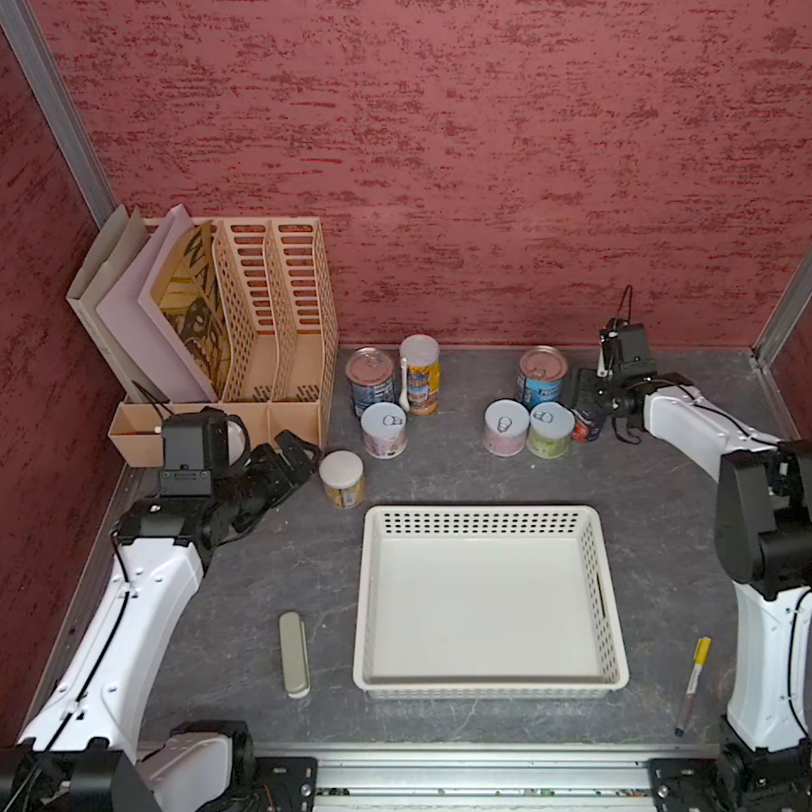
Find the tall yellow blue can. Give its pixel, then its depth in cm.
(420, 359), 103.1 cm
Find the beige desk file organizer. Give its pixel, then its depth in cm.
(280, 272), 111.9 cm
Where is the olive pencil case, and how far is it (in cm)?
(293, 640), 84.0 cm
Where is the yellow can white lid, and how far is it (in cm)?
(341, 472), 96.4 cm
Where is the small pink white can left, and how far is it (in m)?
(384, 424), 1.042 m
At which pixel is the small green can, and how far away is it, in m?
(551, 423), 1.045 m
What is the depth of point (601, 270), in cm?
112.9
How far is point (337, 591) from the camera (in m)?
0.919
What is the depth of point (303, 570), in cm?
93.9
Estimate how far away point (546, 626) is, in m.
0.879
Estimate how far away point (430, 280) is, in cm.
115.0
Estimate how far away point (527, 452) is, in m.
1.075
